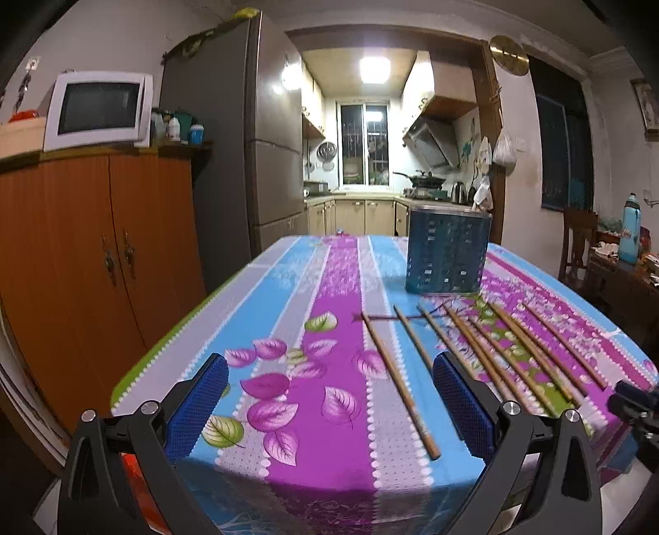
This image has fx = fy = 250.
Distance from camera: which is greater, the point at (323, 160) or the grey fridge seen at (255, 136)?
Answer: the point at (323, 160)
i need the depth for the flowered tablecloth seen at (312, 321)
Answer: 34.1 cm
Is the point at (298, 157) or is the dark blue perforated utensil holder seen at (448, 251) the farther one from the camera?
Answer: the point at (298, 157)
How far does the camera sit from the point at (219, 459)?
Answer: 14.5 cm
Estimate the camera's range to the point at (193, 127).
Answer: 75.5 cm
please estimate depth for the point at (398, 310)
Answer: 35.6 cm
